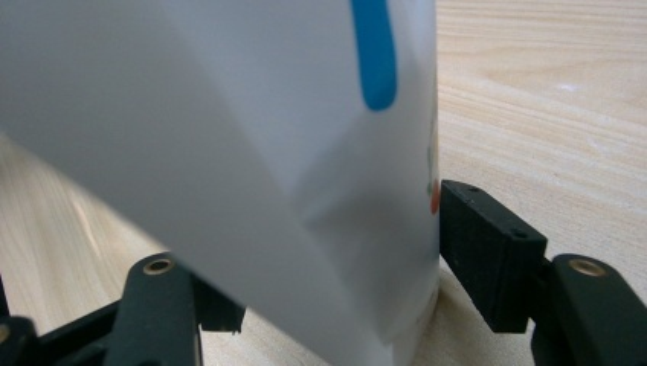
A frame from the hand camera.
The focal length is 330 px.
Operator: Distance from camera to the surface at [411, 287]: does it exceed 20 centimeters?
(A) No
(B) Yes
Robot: A
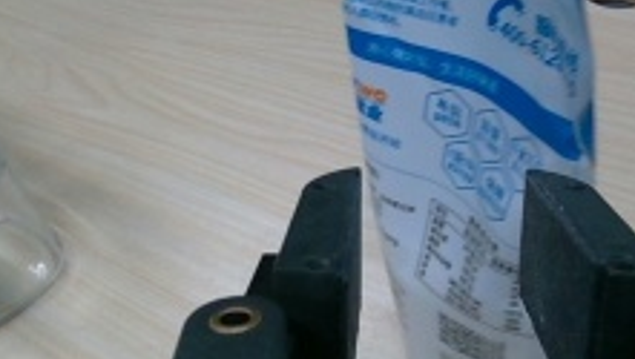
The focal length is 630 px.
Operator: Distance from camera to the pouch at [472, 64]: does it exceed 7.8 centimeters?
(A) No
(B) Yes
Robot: B
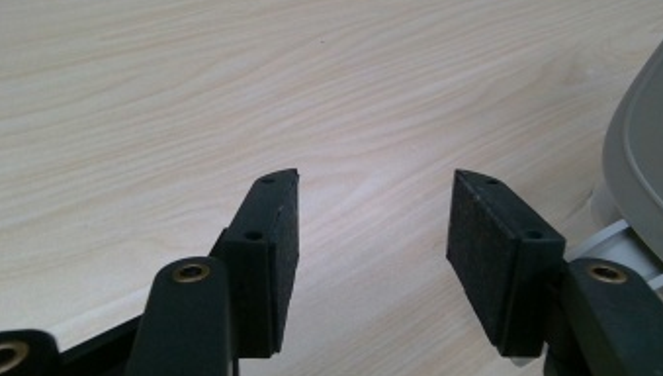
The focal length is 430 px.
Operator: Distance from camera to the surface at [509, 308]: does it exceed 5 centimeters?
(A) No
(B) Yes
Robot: B
